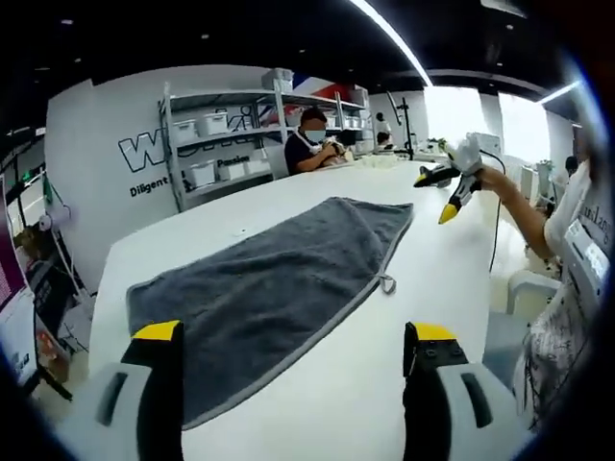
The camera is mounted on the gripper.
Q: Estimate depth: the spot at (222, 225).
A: 63.8 cm
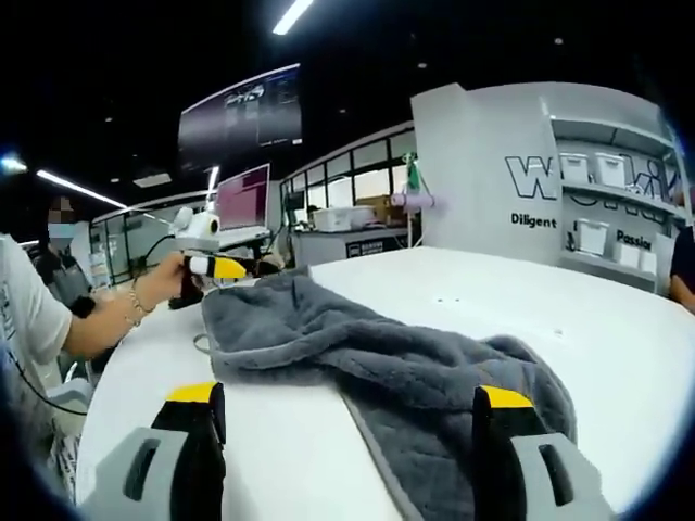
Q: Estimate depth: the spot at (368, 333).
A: 20.2 cm
